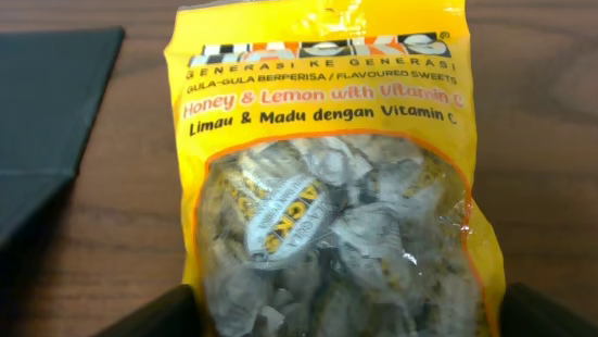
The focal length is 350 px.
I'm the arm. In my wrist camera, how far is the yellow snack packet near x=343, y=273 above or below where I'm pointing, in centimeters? Shift 1.5 centimetres up to line up.
